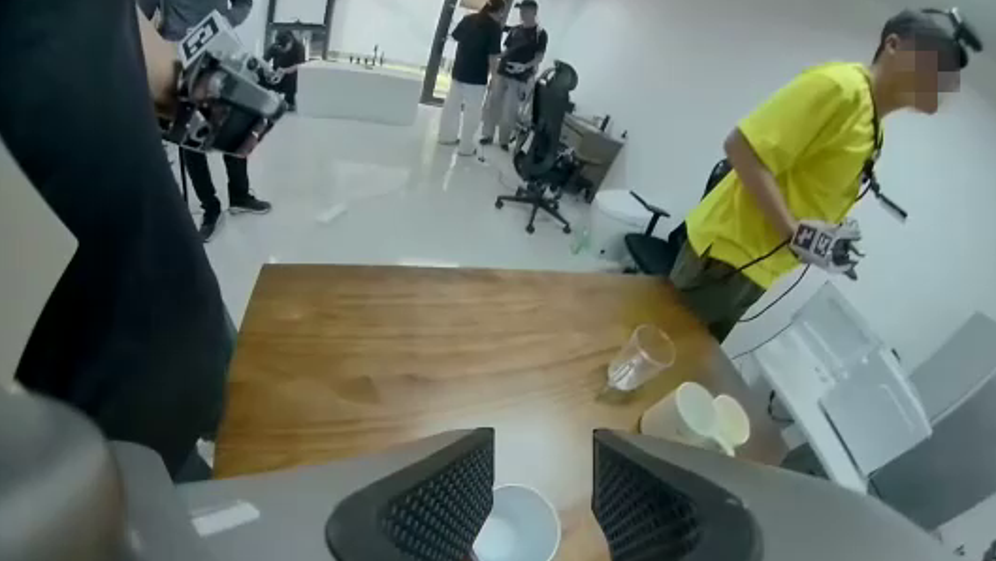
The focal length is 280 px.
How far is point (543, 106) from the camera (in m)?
1.716
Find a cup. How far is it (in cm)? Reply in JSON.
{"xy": [637, 364], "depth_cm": 40.9}
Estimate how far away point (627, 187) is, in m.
2.629
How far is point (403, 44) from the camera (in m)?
3.193
